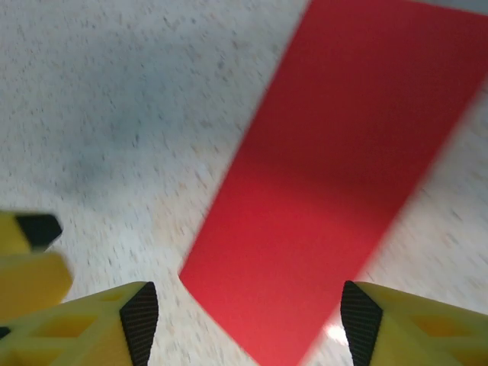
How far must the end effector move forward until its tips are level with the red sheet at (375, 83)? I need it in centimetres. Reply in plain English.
Counting only the direction the gripper points, the red sheet at (375, 83) is ahead of the jaw tips by 8.6 cm.
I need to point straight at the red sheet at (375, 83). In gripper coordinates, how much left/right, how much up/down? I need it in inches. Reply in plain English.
The in-plane displacement from the gripper axis to the red sheet at (375, 83) amounts to 2.5 in to the right and 2.1 in up.
